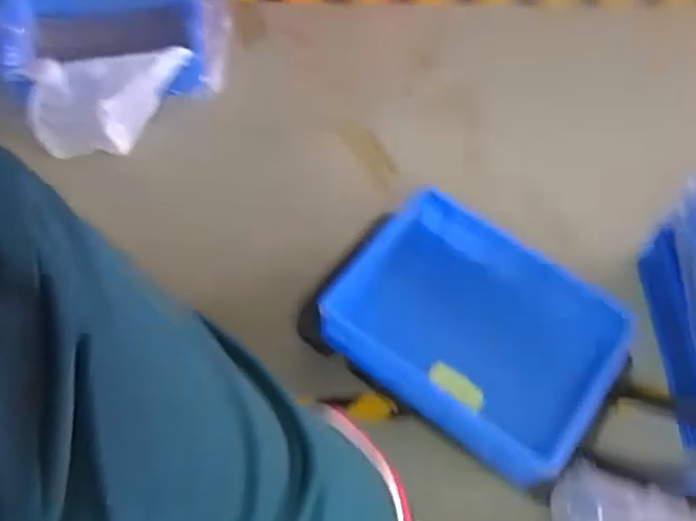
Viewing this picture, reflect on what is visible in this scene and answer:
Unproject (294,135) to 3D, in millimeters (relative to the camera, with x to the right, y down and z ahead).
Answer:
(-116, -268, 1409)

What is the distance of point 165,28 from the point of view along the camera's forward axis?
1.475m

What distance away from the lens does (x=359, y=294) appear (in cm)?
110.7

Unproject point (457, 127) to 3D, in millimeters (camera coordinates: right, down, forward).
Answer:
(257, -311, 1529)

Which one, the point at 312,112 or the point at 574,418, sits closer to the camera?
the point at 574,418

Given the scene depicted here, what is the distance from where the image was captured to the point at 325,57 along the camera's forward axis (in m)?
1.547

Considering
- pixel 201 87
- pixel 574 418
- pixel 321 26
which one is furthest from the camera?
pixel 321 26

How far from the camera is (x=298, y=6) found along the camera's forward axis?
5.064 feet

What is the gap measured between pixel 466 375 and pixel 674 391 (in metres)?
0.336

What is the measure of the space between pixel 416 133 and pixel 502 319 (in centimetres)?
64.7

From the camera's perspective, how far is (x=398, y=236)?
1.109 meters

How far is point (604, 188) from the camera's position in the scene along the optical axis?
1465 millimetres

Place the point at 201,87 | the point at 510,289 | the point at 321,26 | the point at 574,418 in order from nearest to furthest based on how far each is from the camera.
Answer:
the point at 574,418
the point at 510,289
the point at 201,87
the point at 321,26

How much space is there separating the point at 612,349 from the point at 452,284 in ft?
0.861

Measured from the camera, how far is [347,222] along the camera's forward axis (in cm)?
140.7

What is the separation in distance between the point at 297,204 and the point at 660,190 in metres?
0.791

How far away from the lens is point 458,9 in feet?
5.407

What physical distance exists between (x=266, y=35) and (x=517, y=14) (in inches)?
25.27

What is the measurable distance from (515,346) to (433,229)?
231mm

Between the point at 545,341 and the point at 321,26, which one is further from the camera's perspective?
the point at 321,26

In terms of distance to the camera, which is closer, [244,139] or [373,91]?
[244,139]

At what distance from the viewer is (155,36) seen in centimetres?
148.0

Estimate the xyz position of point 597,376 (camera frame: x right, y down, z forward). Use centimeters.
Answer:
(36.8, 17.1, 96.5)
